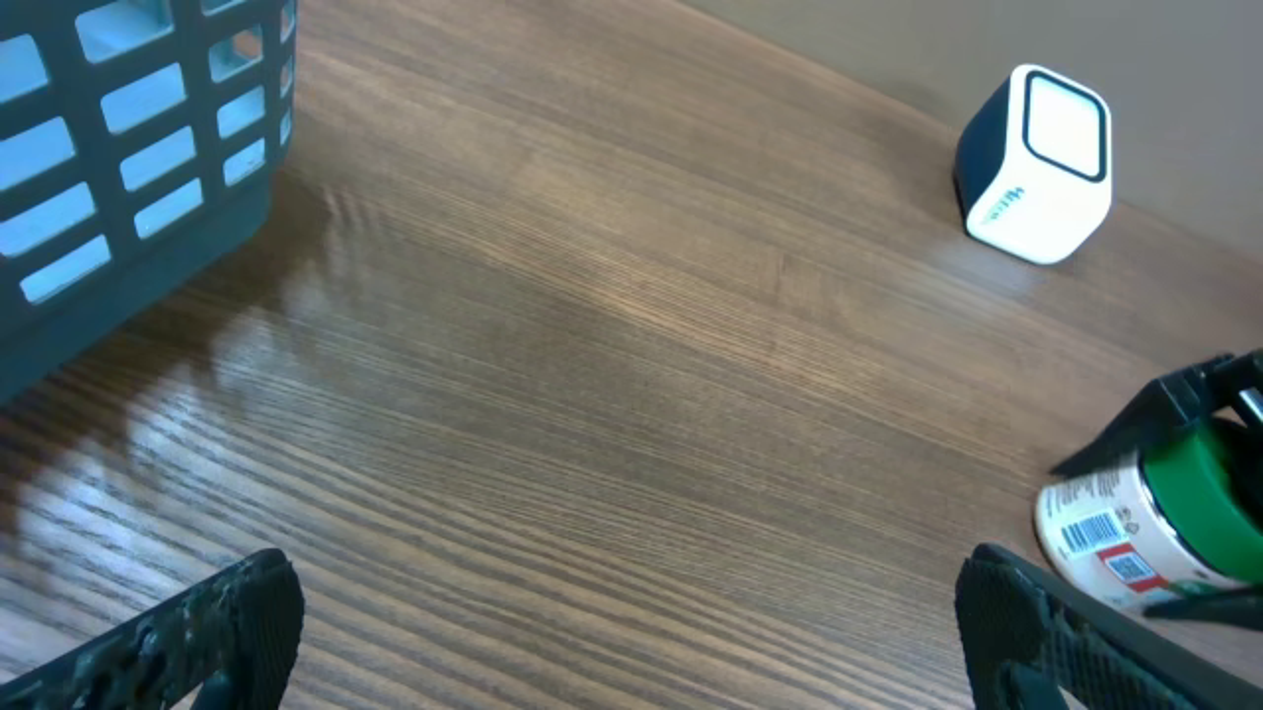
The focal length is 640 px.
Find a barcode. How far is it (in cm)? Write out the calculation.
Pixel: (1094, 533)
Endpoints: (1067, 542), (1119, 525)
Size in pixels = √((1119 − 1067)² + (542 − 525)²) = 55 px
Actual size ≈ 2.5 cm
Depth = focal length × actual size / size in pixels = 640 × 2.5 / 55 = 29.1 cm
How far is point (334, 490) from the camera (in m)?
0.229
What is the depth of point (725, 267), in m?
0.369
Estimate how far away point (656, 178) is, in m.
0.396
